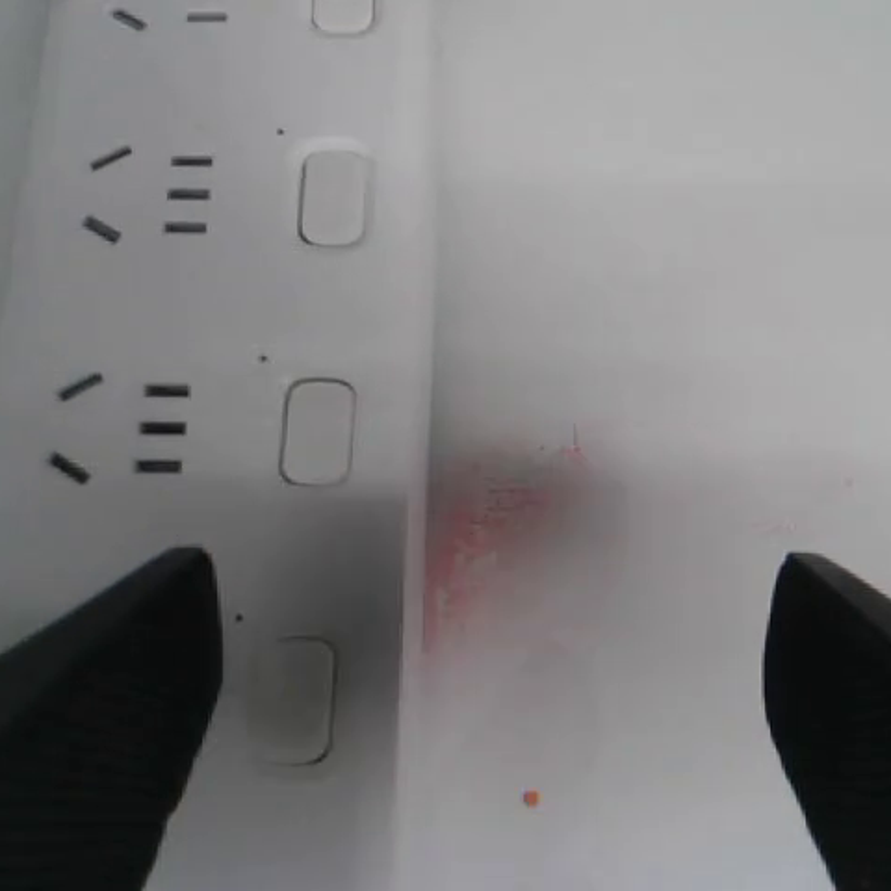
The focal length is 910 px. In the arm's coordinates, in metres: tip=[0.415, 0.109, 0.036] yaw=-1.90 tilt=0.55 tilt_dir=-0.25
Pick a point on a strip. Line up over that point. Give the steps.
Strip: at (90, 381)
Going straight down, the gripper lands at: (498, 641)
Gap right in the image ≈ -0.067 m
Gap up in the image ≈ 0.043 m
Image right, in the arm's axes = (cos(yaw), sin(yaw)) = (cos(-1.90), sin(-1.90)) = (-0.323, -0.946)
Image up, in the arm's axes = (-sin(yaw), cos(yaw)) = (0.946, -0.323)
Move = gap right × image right + gap up × image up = -0.067 × (-0.323, -0.946) + 0.043 × (0.946, -0.323) = (0.062, 0.049) m
Target = tip + move = (0.415, 0.109) + (0.062, 0.049) = (0.477, 0.158) m
Distance to move = √(0.062² + 0.049²) = 0.079 m
Lined up to begin with (within 0.02 m)? 0.079 ≥ 0.02, so no
